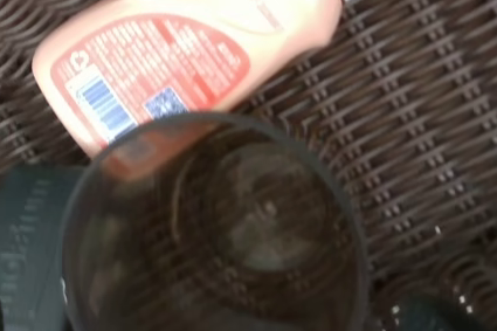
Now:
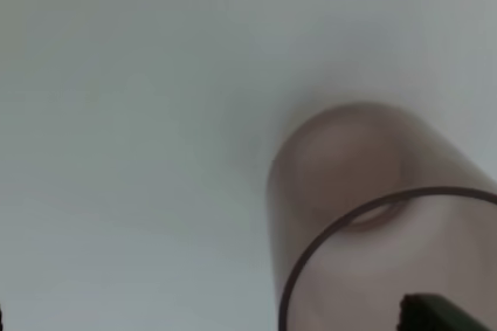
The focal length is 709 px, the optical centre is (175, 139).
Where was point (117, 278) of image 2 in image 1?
out of view
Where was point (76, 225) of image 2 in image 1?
out of view
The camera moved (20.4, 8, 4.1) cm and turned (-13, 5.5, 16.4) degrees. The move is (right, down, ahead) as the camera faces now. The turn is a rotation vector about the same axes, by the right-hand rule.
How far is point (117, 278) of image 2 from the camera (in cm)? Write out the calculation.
Match in image 1: out of view, so can't triangulate
Depth ≈ 27.5 cm
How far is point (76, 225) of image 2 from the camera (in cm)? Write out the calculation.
Match in image 1: out of view, so can't triangulate
Depth ≈ 26.8 cm
